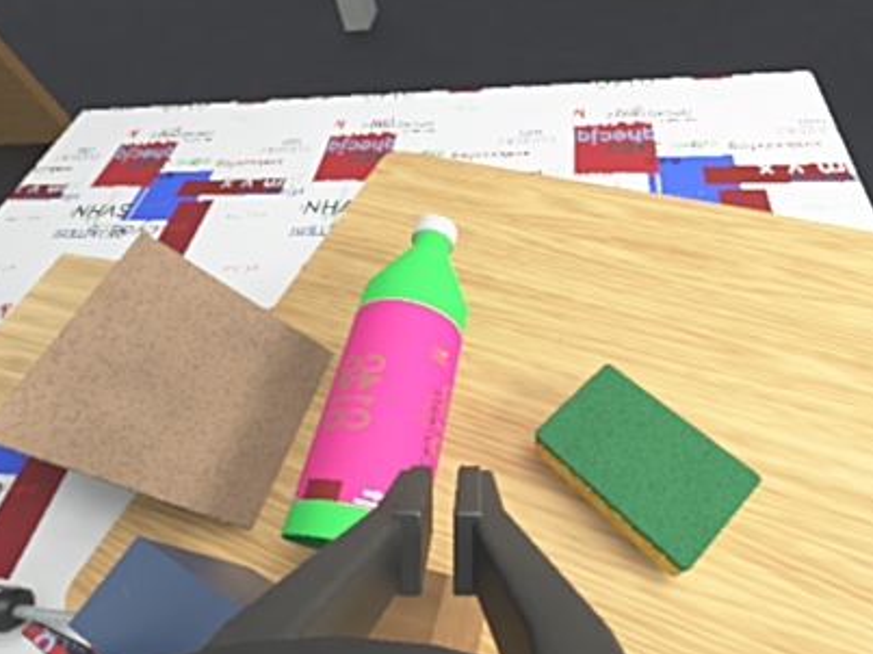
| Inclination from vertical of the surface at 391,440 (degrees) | 60° |
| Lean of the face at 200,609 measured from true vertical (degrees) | 90° |
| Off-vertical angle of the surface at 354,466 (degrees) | 83° |
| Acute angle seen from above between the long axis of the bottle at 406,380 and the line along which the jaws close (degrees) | 81° |
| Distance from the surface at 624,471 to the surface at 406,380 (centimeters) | 12.1 cm |
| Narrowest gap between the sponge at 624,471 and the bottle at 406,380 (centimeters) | 4.9 cm |
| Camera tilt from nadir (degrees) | 36° |
